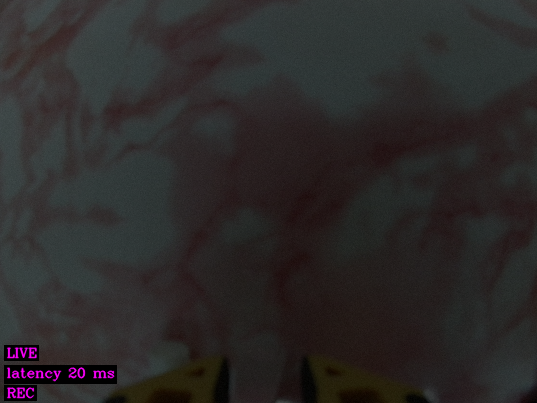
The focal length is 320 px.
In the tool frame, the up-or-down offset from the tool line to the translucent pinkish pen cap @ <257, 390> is 1.7 cm down.
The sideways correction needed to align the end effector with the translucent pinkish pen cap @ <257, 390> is 0.5 cm left.
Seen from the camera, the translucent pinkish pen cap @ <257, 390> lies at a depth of 10.1 cm.
